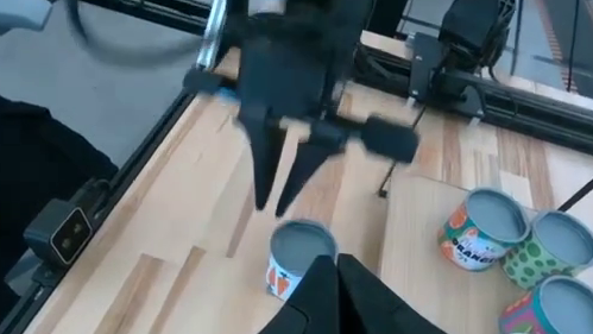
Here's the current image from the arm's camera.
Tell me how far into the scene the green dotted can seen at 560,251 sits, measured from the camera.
About 35.8 centimeters
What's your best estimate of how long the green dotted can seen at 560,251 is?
About 8.3 centimeters
